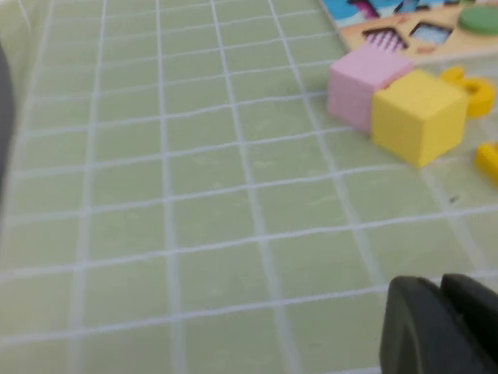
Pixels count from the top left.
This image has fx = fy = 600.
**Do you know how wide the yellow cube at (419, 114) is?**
It measures about 5.5 cm.

